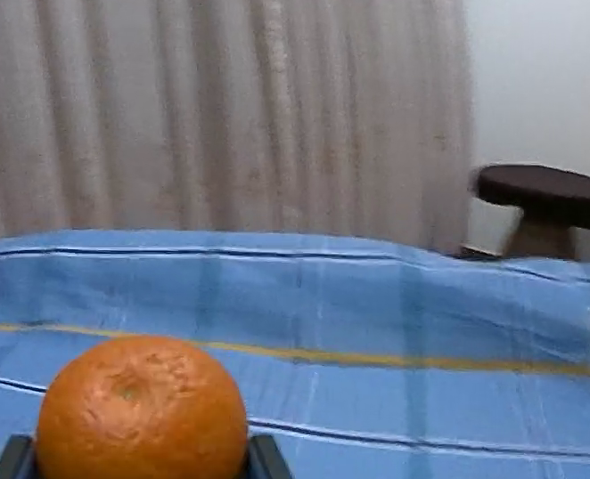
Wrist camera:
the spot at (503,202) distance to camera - 1.99 metres
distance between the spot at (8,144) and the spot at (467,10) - 2.19 metres
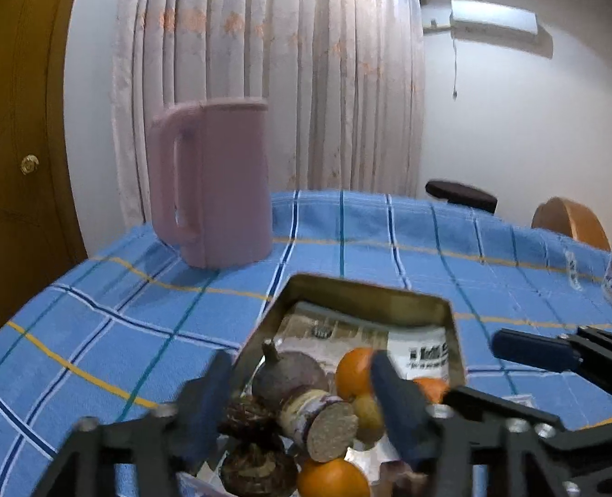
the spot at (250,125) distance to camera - 0.31 metres
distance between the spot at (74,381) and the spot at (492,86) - 2.97 metres
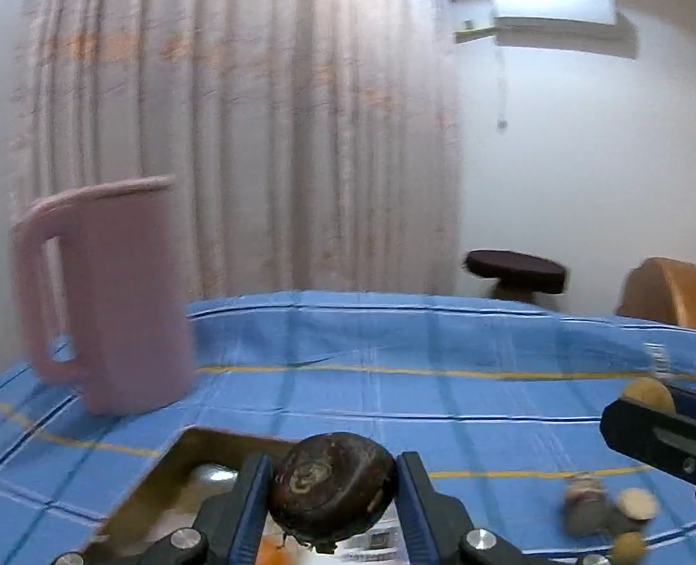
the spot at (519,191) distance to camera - 2.46 metres
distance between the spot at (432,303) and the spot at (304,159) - 1.09 metres
